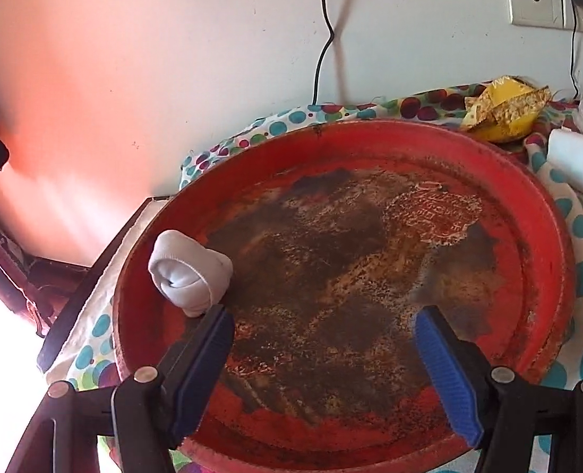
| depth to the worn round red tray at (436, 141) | 27.6 centimetres |
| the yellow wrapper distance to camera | 25.9 centimetres |
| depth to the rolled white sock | 21.1 centimetres |
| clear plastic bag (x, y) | Can't see any clear plastic bag |
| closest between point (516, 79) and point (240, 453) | Point (240, 453) |
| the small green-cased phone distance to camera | Not in this picture |
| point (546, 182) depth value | 20.4 centimetres |
